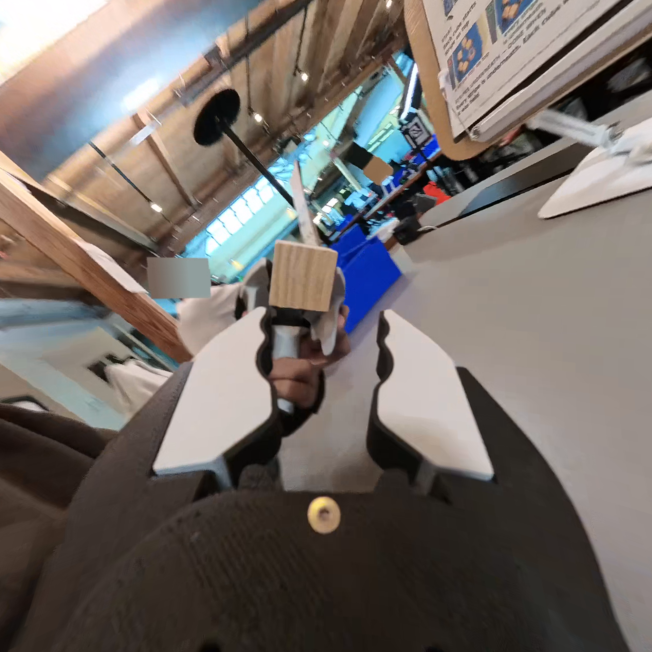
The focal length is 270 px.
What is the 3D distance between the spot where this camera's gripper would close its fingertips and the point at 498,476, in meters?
0.102

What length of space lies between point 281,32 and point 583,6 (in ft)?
17.988

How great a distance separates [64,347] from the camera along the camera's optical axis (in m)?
4.055

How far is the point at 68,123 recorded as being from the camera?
1.818 metres

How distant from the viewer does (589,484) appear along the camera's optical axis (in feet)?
0.450

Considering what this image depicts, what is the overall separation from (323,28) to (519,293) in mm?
6859

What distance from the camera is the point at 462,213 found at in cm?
61.5

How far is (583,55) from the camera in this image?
8.29 inches

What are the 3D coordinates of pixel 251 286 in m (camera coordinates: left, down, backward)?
(0.056, -0.029, -0.204)

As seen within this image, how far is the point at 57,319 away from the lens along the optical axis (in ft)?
14.700

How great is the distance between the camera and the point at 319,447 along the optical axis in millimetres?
344

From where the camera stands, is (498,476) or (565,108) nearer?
(498,476)

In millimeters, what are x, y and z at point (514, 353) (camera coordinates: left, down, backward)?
(-158, 23, -230)

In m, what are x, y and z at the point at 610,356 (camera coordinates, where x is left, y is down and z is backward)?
(-0.180, 0.019, -0.173)

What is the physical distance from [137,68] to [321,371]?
2.729m

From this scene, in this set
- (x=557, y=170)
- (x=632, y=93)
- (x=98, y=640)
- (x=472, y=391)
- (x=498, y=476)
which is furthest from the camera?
(x=632, y=93)

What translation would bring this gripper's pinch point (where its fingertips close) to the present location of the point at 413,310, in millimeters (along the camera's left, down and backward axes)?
(-138, -18, -286)

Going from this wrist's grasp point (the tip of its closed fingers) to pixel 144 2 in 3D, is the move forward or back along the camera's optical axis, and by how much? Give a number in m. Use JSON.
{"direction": "forward", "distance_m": 1.673}

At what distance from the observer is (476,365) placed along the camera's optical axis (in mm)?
250

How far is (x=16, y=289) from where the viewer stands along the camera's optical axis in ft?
12.679

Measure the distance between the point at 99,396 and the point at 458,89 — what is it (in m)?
5.058

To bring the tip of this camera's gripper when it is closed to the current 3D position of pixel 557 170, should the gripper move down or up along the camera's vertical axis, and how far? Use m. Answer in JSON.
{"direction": "up", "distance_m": 0.234}

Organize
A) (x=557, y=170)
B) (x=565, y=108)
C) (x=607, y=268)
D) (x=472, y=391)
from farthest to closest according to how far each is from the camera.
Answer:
(x=565, y=108) → (x=557, y=170) → (x=607, y=268) → (x=472, y=391)

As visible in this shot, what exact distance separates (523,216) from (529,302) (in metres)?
0.211

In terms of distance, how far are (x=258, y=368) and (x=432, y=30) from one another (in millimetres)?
456

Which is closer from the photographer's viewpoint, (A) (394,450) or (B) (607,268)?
(A) (394,450)

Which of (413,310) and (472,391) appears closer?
(472,391)
